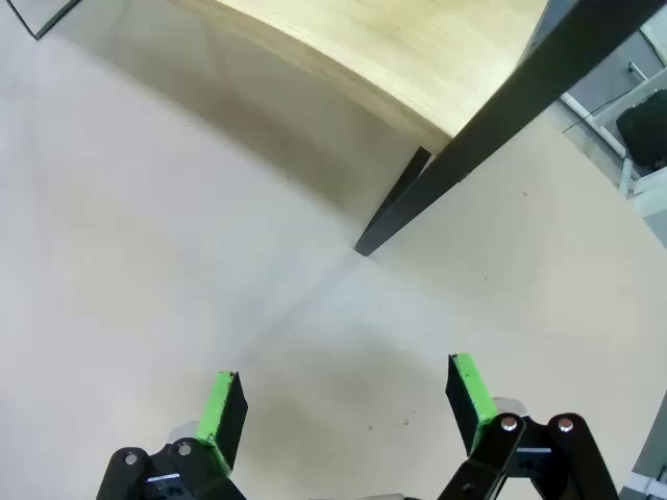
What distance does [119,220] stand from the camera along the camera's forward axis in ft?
0.784

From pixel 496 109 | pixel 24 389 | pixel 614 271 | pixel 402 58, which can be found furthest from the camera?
pixel 614 271

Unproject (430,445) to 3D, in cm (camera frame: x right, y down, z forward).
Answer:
(7.1, 13.7, 24.3)

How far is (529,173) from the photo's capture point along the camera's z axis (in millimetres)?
291

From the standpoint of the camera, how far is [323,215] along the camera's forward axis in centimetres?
25.9

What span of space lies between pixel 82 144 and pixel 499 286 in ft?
1.144

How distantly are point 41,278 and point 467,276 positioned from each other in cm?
32.4

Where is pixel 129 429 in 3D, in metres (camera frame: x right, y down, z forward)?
(-0.143, 0.121, 0.217)

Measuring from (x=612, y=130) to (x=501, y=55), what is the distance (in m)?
1.972

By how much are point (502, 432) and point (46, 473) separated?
32.0 cm

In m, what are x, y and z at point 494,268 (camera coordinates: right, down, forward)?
(0.124, 0.008, 0.271)

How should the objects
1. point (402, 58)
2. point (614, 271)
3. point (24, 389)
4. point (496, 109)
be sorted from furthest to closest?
point (614, 271)
point (24, 389)
point (402, 58)
point (496, 109)

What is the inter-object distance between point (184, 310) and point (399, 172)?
0.601 feet

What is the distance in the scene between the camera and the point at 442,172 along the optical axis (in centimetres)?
11.7

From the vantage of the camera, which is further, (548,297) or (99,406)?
(548,297)

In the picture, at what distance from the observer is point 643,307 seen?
0.291 meters

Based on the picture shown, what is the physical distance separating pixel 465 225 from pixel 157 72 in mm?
278

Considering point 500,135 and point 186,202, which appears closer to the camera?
point 500,135

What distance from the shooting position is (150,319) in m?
0.232

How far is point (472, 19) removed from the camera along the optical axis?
11.2cm

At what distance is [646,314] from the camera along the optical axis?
0.291m

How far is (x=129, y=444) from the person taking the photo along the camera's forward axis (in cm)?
21.5

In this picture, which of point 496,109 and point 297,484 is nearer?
point 496,109
